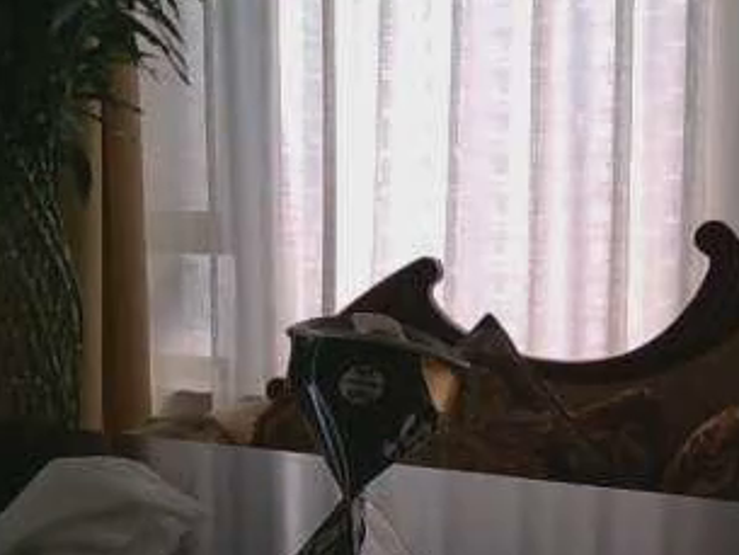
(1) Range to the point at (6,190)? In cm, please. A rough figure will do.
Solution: 215 cm
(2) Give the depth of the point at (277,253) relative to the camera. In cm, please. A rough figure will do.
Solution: 269 cm
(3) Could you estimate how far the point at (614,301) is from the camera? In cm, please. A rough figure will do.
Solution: 226 cm
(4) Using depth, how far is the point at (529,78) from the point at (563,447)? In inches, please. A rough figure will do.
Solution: 48 in
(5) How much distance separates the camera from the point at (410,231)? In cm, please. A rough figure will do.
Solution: 250 cm
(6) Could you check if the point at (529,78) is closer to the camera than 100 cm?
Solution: no
